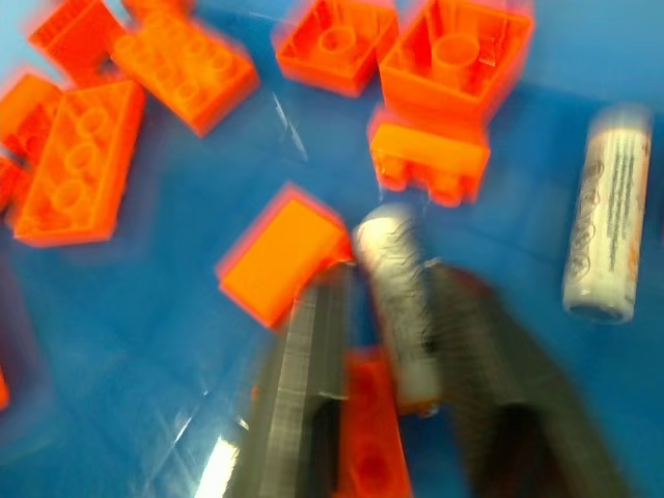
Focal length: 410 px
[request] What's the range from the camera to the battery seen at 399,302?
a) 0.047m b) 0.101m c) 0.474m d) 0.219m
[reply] b)
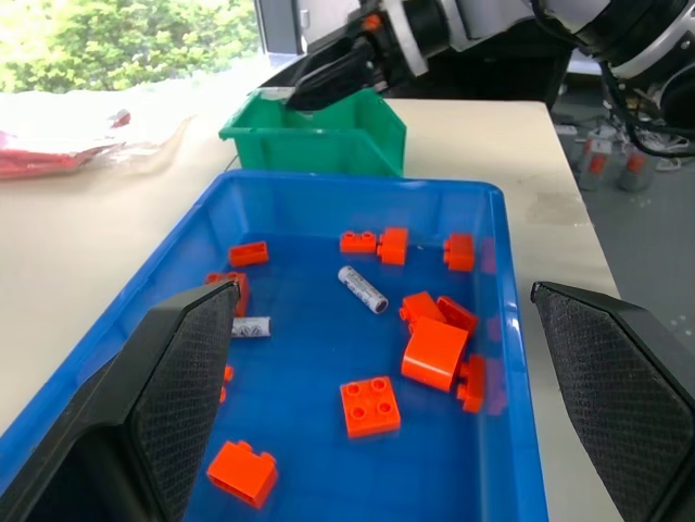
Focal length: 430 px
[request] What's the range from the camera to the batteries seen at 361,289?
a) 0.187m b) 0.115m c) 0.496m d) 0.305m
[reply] d)
